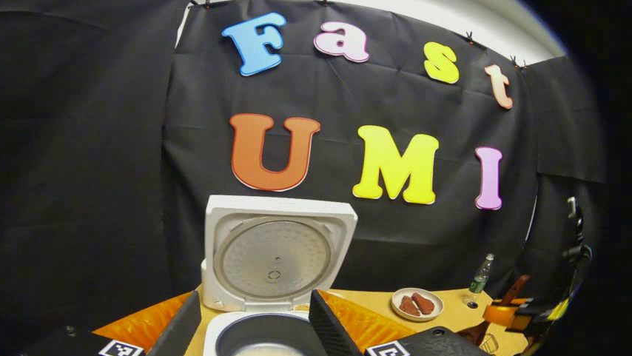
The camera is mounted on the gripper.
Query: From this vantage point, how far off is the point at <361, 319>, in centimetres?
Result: I'd estimate 10.2 centimetres.
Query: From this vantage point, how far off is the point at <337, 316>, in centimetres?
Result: I'd estimate 10.6 centimetres.
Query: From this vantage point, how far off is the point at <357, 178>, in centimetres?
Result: I'd estimate 82.1 centimetres.
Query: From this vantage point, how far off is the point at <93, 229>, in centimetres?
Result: I'd estimate 44.6 centimetres.
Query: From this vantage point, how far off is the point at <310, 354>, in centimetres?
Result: I'd estimate 33.6 centimetres.
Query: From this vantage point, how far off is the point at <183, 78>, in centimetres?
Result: I'd estimate 71.7 centimetres.
